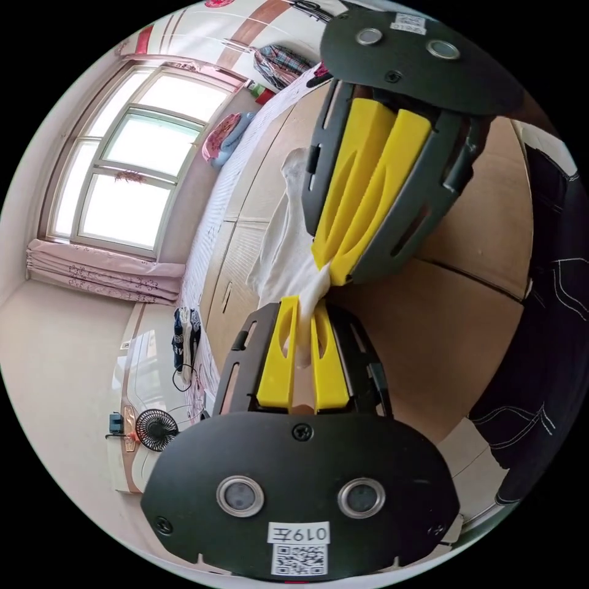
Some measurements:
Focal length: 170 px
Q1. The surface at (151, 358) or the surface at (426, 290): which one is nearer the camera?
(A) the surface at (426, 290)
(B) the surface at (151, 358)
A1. A

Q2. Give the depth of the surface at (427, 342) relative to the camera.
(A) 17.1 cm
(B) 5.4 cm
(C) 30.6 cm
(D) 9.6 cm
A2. A

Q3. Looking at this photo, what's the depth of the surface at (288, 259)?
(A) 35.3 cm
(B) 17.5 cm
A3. A

